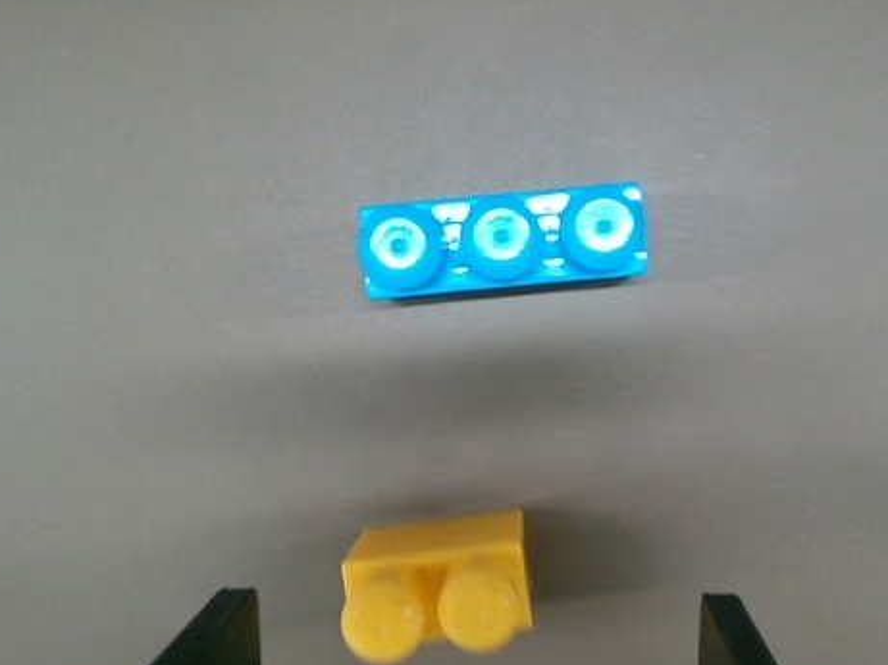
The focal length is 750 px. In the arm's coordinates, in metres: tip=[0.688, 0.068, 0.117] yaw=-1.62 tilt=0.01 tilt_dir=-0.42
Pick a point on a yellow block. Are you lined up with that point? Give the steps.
Yellow block: at (432, 579)
Where the gripper would land: (502, 461)
Error right in the image: about -0.023 m
Error up in the image: about -0.030 m
Image right, in the arm's axes = (cos(yaw), sin(yaw)) = (cos(-1.62), sin(-1.62)) = (-0.049, -0.999)
Image up, in the arm's axes = (-sin(yaw), cos(yaw)) = (0.999, -0.049)
Move = error right * image right + error up * image up = -0.023 * (-0.049, -0.999) + (-0.030) * (0.999, -0.049) = (-0.029, 0.024) m
New position = tip + move = (0.688, 0.068) + (-0.029, 0.024) = (0.659, 0.092) m
Distance to move = sqrt((-0.029)^2 + 0.024^2) = 0.038 m
Lined up (within 0.02 m)? 0.038 >= 0.02, so no
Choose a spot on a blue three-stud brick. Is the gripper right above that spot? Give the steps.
Blue three-stud brick: at (573, 232)
Where the gripper would land: (502, 461)
Error right in the image: about 0.027 m
Error up in the image: about 0.085 m
Image right, in the arm's axes = (cos(yaw), sin(yaw)) = (cos(-1.62), sin(-1.62)) = (-0.049, -0.999)
Image up, in the arm's axes = (-sin(yaw), cos(yaw)) = (0.999, -0.049)
Move = error right * image right + error up * image up = 0.027 * (-0.049, -0.999) + 0.085 * (0.999, -0.049) = (0.084, -0.031) m
New position = tip + move = (0.688, 0.068) + (0.084, -0.031) = (0.772, 0.037) m
Distance to move = sqrt(0.084^2 + (-0.031)^2) = 0.090 m
Lined up (within 0.02 m)? 0.090 >= 0.02, so no
